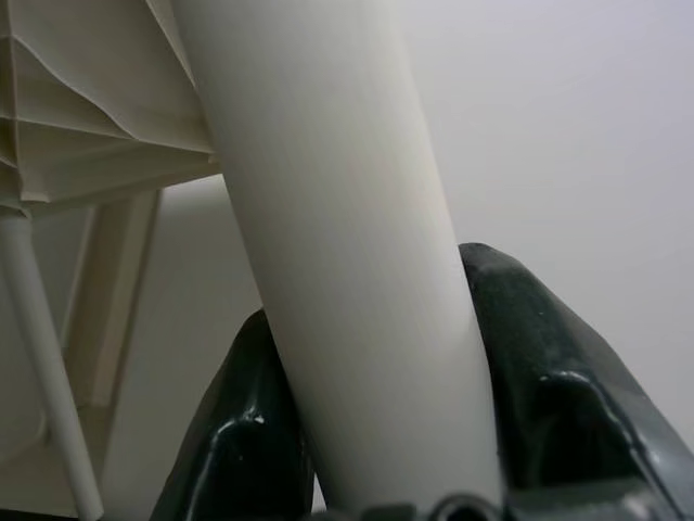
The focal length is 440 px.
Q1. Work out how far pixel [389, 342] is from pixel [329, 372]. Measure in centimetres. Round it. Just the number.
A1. 1

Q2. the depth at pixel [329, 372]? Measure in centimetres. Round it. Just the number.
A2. 6

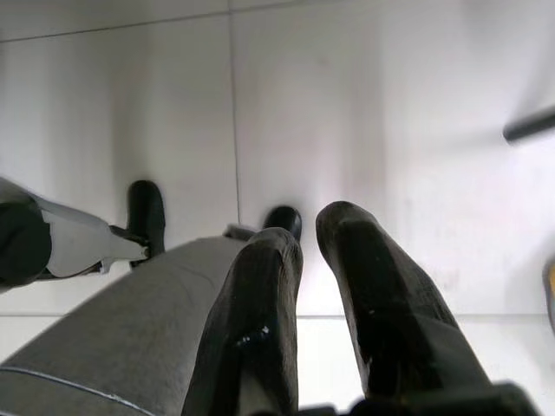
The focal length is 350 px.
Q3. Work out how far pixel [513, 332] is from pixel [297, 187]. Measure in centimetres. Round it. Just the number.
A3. 45

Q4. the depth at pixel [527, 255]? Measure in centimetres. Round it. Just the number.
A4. 60

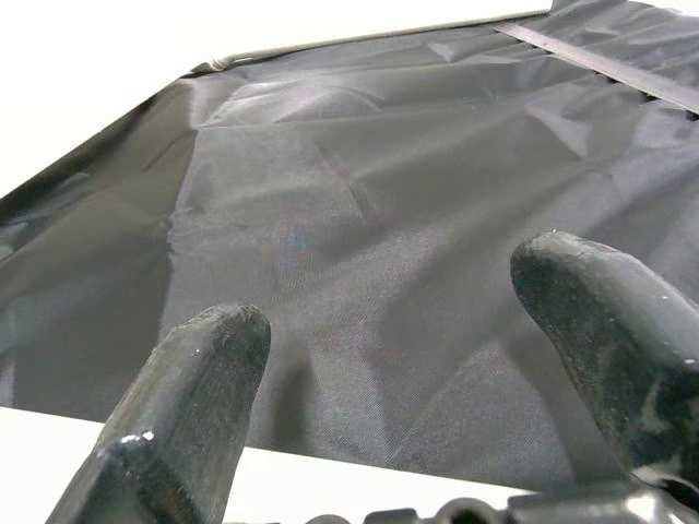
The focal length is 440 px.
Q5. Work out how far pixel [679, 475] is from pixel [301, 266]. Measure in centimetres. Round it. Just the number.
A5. 16

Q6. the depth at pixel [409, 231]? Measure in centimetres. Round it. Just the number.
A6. 22

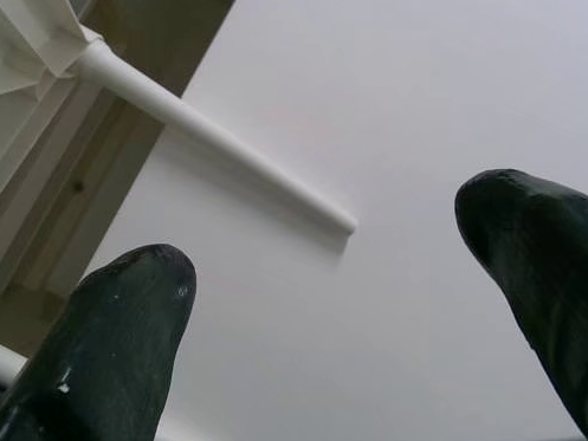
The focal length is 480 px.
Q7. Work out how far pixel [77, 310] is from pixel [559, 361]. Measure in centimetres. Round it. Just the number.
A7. 7

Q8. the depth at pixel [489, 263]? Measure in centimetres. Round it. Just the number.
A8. 9

